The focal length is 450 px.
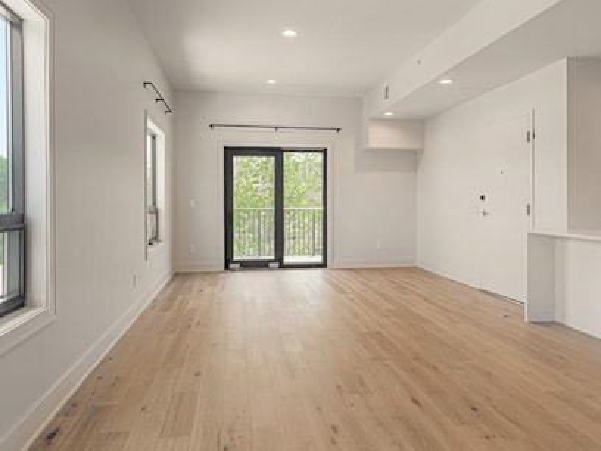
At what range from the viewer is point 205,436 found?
2.25 metres

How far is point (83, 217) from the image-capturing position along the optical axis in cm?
289

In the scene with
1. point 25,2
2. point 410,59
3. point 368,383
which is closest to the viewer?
point 25,2

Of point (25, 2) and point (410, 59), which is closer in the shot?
point (25, 2)

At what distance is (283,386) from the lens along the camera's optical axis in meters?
2.80

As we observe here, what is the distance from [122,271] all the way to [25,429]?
1.88 m

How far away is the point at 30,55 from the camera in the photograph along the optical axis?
2300mm

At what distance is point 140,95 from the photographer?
4.54 m

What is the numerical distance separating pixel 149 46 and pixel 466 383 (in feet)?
14.7

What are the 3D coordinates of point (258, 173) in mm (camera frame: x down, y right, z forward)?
(-881, -670, 7479)

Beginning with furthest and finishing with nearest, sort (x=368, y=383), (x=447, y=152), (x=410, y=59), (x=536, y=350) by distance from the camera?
(x=447, y=152) > (x=410, y=59) > (x=536, y=350) > (x=368, y=383)

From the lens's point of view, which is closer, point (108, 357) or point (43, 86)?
point (43, 86)

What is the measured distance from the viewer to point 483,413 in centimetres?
237

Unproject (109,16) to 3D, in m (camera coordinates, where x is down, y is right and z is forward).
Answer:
(-1.55, -1.40, 3.39)

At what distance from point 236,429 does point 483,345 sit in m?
2.11

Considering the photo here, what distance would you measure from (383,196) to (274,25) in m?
3.95

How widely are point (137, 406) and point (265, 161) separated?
5.30 metres

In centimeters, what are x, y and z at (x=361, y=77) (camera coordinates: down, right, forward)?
(-210, 88, 617)

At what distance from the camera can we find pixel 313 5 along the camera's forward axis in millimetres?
3812

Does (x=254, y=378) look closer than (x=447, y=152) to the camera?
Yes

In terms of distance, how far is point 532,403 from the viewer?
8.08ft

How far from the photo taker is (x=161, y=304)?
5095 mm

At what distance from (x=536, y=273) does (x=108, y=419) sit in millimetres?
3664
